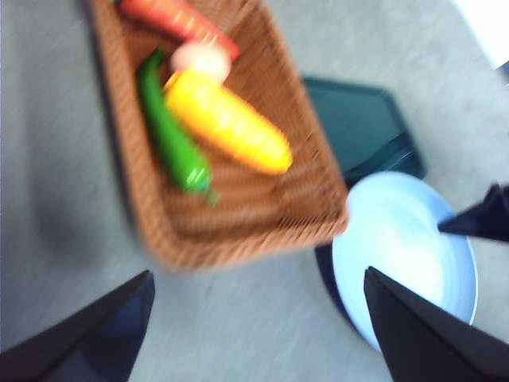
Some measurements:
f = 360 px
If the gripper and the green pepper near column 186, row 165 were listed in the camera's left-to-right order, would the green pepper near column 186, row 165 come first?

yes

If the corn were moved farther out on its current side of the gripper, which way would it go in the image, left or right?

left

Should the camera pan right to bring the plate near column 391, row 235 to the centre of the shot?

yes

